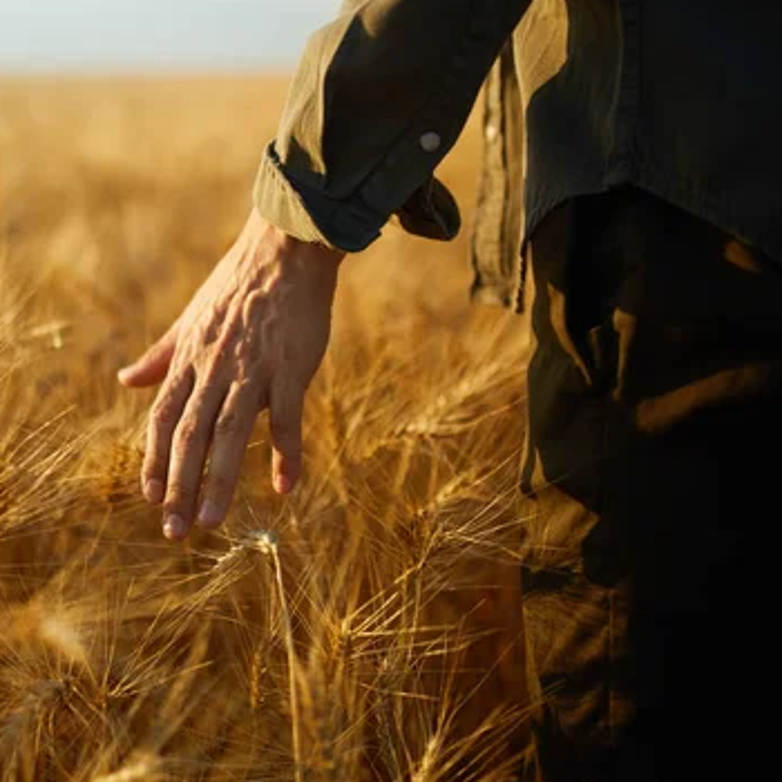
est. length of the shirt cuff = 11.8cm
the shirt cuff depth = 71.5cm
